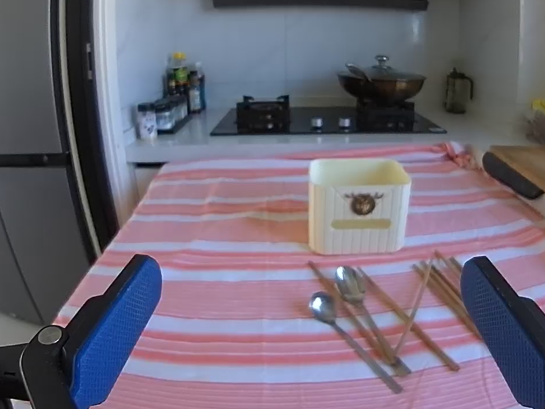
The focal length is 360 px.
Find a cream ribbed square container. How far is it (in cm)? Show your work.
Position in the image: (358, 201)
Endpoints: (309, 206), (408, 206)
Size in pixels = 408 - 309 = 99 px
Real size ≈ 15.8 cm
Distance = focal length · real size / size in pixels = 360 · 15.8 / 99 = 57.5 cm
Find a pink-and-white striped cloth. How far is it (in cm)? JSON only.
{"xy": [232, 373], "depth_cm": 33.9}
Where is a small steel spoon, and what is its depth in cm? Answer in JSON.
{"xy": [323, 310], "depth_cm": 43.3}
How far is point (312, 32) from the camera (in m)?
1.468
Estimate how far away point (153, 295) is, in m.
0.102
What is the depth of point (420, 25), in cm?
147.4
